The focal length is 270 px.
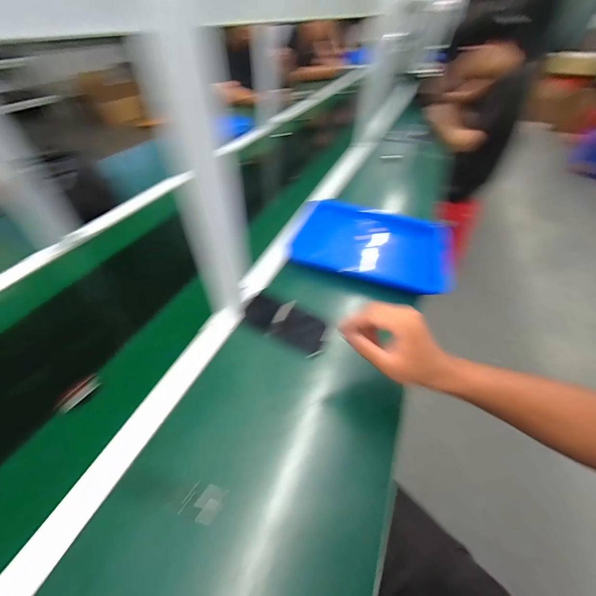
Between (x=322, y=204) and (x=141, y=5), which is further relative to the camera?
(x=141, y=5)

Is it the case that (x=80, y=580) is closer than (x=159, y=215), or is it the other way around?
(x=80, y=580)

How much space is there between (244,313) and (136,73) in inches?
38.05

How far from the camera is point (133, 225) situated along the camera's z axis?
686mm

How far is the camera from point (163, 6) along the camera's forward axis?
915mm

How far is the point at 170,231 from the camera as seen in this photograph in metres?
0.761

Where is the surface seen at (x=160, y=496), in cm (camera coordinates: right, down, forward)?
(-18.0, 25.8, 35.0)

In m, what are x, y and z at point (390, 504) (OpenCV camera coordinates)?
(0.107, 0.239, 0.312)

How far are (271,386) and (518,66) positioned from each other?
1.333m

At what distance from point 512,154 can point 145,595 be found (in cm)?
230.2

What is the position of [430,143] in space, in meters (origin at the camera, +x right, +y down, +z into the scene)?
(0.511, -0.597, 1.042)

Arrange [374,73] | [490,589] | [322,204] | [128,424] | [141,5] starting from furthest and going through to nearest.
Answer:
1. [374,73]
2. [141,5]
3. [322,204]
4. [490,589]
5. [128,424]

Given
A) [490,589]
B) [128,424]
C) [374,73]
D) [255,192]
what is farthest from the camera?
[374,73]

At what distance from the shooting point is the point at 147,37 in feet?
2.864

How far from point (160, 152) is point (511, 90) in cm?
135.4

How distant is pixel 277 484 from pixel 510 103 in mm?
1478

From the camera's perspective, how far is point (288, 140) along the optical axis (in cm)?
114.6

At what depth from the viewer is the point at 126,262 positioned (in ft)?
2.337

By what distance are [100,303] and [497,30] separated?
182.4 centimetres

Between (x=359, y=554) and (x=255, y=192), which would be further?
(x=255, y=192)

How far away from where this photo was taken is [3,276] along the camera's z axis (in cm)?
51.0

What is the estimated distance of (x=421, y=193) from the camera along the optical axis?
1.205 meters

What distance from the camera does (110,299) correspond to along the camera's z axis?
0.713 meters
